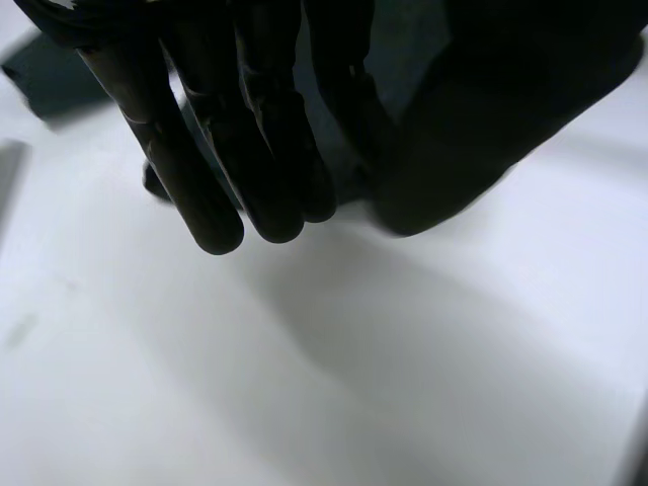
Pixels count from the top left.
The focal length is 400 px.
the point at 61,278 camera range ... 27.4 centimetres
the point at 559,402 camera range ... 17.4 centimetres
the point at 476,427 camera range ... 17.8 centimetres
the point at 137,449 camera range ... 21.4 centimetres
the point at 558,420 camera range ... 17.1 centimetres
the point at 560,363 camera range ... 17.9 centimetres
